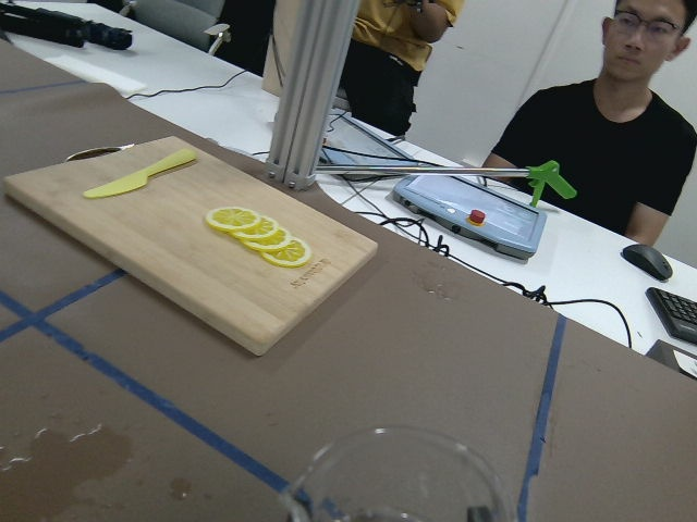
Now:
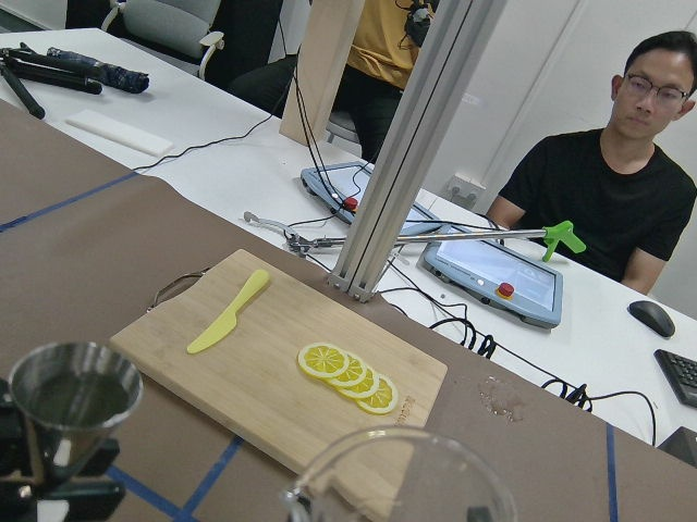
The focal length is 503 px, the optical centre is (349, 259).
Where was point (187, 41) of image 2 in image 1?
[195, 33]
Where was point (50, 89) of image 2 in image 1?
[32, 40]
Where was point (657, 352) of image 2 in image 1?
[648, 290]
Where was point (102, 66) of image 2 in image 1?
[86, 23]
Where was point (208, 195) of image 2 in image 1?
hidden
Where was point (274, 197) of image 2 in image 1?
[243, 133]
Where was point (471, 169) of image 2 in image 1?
[478, 155]
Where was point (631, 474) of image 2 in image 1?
[579, 356]
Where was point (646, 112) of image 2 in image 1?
[636, 50]
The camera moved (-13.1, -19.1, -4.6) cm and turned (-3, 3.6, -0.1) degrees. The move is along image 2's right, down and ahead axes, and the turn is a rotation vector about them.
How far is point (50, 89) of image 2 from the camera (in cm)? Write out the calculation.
Same point in image 1: (32, 40)
Lens distortion: small
With the camera's turn undone = (32, 40) rotated by (3, -3.6, 0.1) degrees = (-23, -3)
Disparity in y = -3 - 89 = -92 px
Pixels from centre = -3 - 259 = -262 px
Depth = (focal length * move down - pixels from centre * move ahead) / disparity = (503 * (-19.1) - (-262) * (-4.6)) / (-92) = (-9607.3 - 1205.2) / (-92) = -10812.5 / (-92) = 117.5 cm
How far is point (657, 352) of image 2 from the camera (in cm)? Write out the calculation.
Same point in image 1: (648, 290)
Lens distortion: small
With the camera's turn undone = (648, 290) rotated by (3, -3.6, 0.1) degrees = (606, 263)
Disparity in y = 263 - 352 = -89 px
Pixels from centre = 263 - 259 = 4 px
Depth = (focal length * move down - pixels from centre * move ahead) / disparity = (503 * (-19.1) - 4 * (-4.6)) / (-89) = (-9607.3 - (-18.4)) / (-89) = -9588.9 / (-89) = 107.7 cm
